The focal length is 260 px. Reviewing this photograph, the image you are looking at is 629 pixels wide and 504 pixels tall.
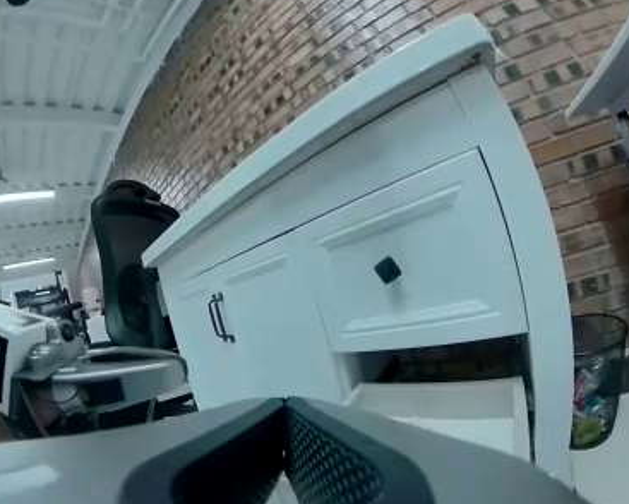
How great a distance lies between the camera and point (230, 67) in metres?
1.177

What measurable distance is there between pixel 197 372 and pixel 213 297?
0.335 m

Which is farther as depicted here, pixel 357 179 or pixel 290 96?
pixel 290 96

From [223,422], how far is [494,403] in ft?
1.301

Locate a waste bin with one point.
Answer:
(600, 367)

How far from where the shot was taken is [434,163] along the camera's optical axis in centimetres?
30.6

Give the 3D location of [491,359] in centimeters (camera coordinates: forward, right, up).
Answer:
(64.1, 51.2, -29.4)

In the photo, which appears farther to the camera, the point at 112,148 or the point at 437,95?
the point at 112,148

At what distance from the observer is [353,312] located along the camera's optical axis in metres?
0.393

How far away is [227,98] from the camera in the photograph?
121.2cm

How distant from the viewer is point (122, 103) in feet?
7.502

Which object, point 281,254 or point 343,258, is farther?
point 281,254

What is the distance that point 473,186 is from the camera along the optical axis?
0.281 meters

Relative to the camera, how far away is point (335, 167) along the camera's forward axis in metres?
0.385

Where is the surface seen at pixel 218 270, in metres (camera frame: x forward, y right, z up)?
(0.588, -0.228, -0.041)

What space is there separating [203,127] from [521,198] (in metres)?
1.561

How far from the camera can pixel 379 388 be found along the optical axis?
413 millimetres

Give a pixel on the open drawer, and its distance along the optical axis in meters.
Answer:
[465,429], 0.310 meters

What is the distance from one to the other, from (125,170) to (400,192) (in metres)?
2.997
